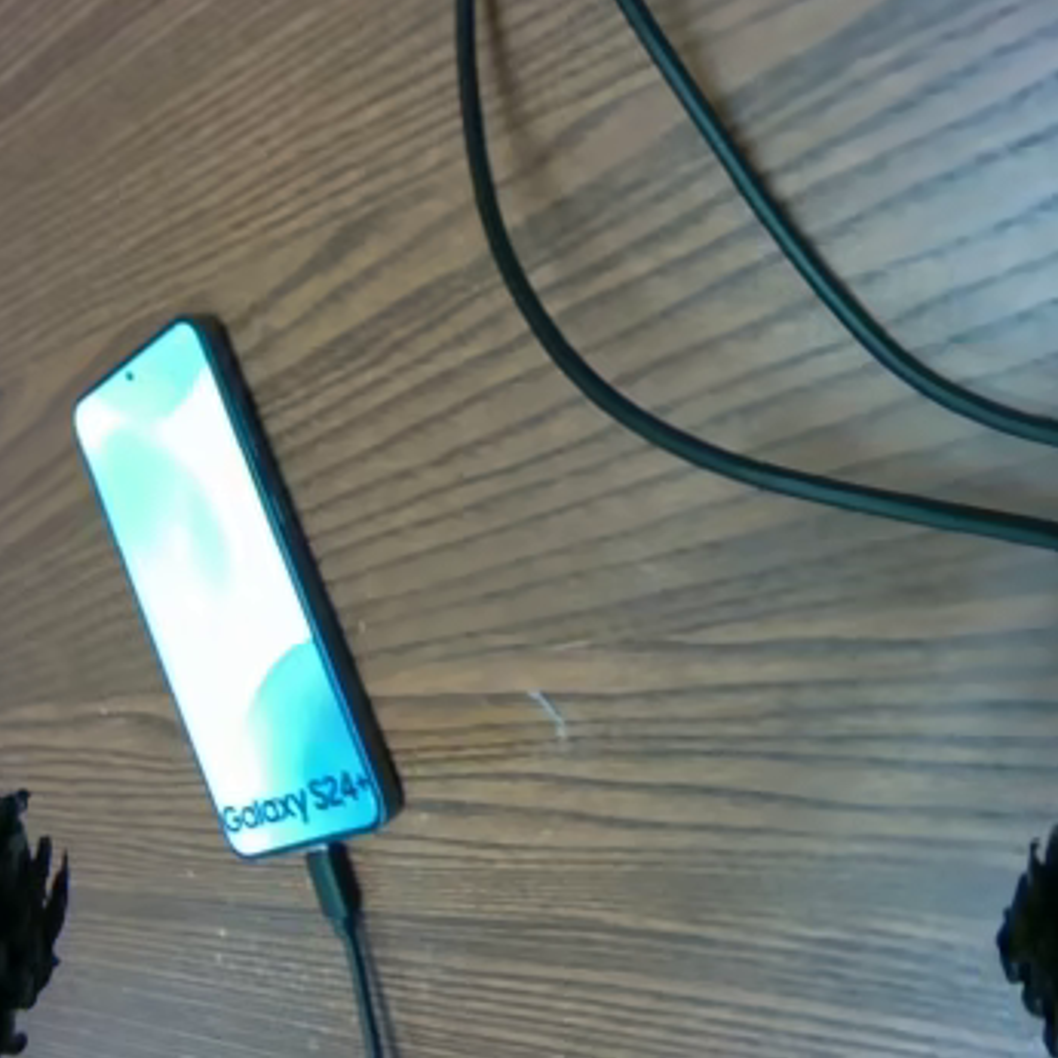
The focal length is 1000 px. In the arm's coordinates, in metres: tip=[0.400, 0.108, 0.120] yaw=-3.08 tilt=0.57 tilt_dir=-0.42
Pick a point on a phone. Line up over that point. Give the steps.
Phone: pixel (222, 571)
Spot straight below the gripper: (873, 581)
Error right in the picture ≈ -0.188 m
Error up in the picture ≈ -0.021 m
Picture right, in the arm's axes = (cos(yaw), sin(yaw)) = (cos(-3.08), sin(-3.08)) = (-0.998, -0.062)
Picture up, in the arm's axes = (-sin(yaw), cos(yaw)) = (0.062, -0.998)
Move = error right · picture right + error up · picture up = -0.188 · (-0.998, -0.062) + (-0.021) · (0.062, -0.998) = (0.186, 0.033) m
New position = tip + move = (0.400, 0.108) + (0.186, 0.033) = (0.586, 0.141) m
Length of the move = √(0.186² + 0.033²) = 0.189 m
Already lined up (within 0.02 m)? 0.189 ≥ 0.02, so no
